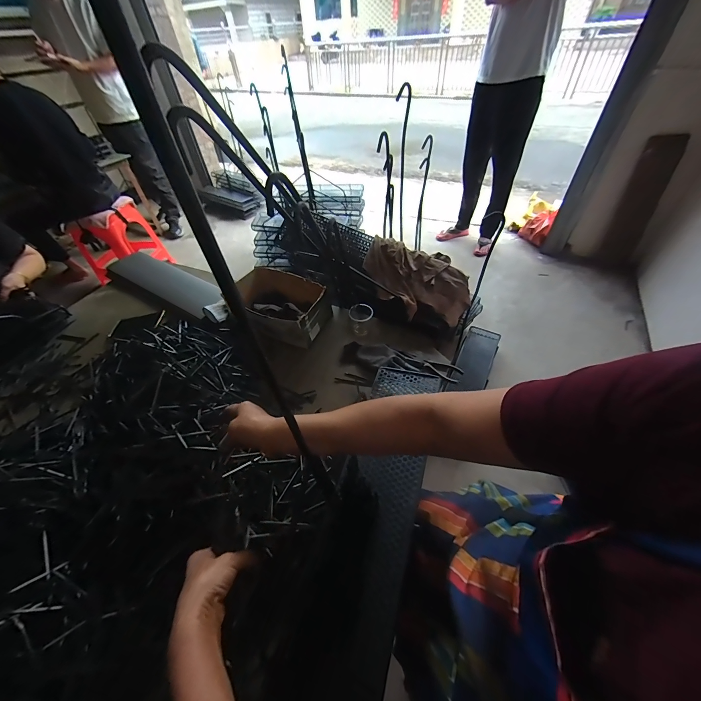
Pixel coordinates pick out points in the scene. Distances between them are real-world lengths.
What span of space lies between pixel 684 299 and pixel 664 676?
5.028 ft

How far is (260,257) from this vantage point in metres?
2.08

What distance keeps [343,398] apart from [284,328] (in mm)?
282

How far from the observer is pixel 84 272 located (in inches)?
84.80

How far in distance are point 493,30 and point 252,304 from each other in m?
1.82

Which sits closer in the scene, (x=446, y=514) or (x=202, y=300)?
(x=446, y=514)

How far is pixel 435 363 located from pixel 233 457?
1.757 feet

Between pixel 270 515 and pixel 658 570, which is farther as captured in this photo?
pixel 270 515

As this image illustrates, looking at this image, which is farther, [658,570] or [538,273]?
[538,273]

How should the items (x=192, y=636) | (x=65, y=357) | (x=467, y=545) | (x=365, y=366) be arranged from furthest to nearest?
(x=65, y=357)
(x=365, y=366)
(x=467, y=545)
(x=192, y=636)

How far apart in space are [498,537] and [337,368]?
0.50m

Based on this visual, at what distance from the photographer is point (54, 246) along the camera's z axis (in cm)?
203.6

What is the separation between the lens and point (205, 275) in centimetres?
120.9

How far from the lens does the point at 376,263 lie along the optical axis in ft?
2.90

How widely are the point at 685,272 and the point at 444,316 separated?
101.0 cm

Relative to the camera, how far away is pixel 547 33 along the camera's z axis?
134.7cm

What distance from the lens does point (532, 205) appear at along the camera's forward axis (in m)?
2.33

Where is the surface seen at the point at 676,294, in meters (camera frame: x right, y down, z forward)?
(1.245, -0.214, 1.133)

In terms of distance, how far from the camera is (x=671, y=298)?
1154 millimetres

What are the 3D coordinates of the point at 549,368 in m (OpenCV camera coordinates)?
(0.995, 0.089, 1.479)

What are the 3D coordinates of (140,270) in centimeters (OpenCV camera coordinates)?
(-72.5, -27.5, 102.2)

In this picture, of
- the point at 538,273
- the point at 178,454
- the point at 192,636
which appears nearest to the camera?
the point at 192,636

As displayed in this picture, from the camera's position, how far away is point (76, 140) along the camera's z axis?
1.62 metres
